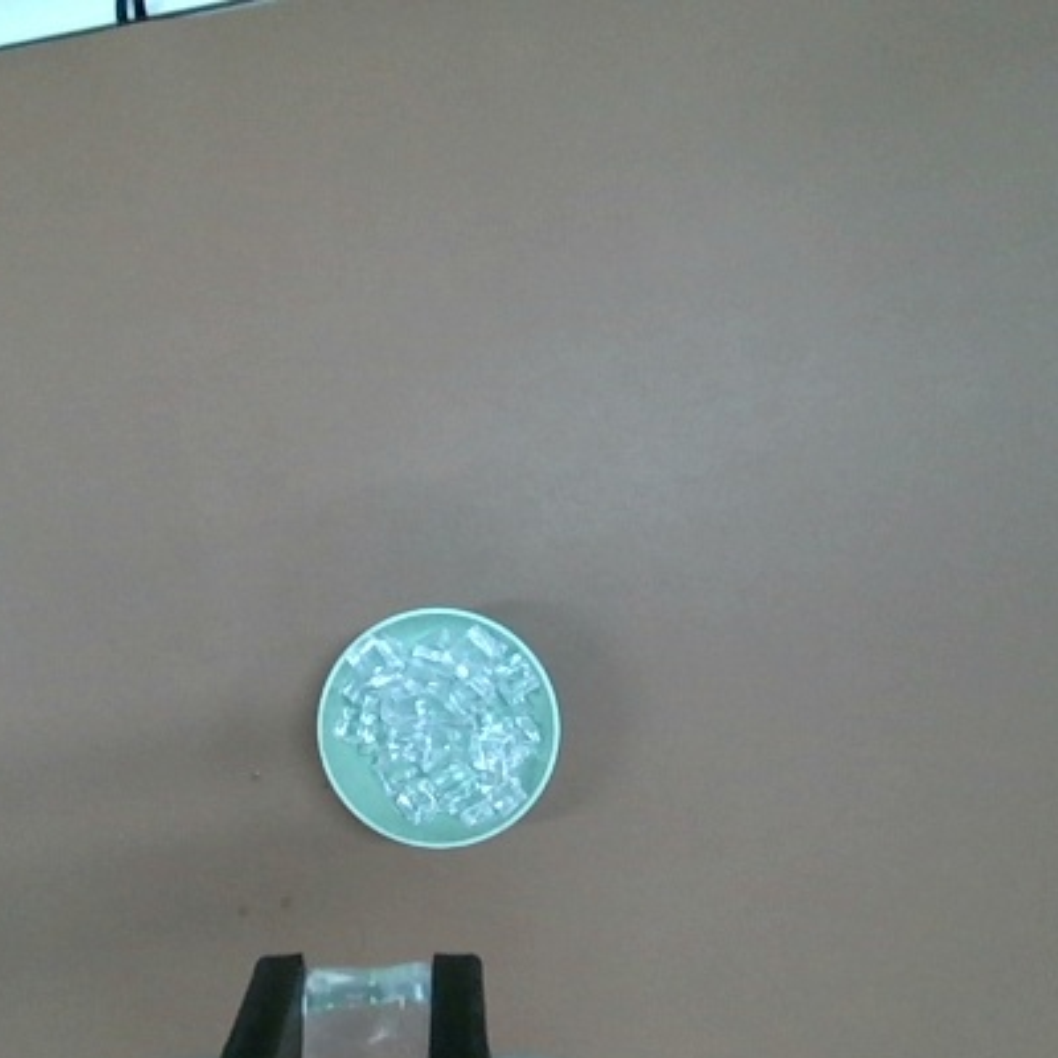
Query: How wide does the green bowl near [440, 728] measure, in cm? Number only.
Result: 13.4
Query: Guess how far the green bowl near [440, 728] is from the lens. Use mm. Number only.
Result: 583
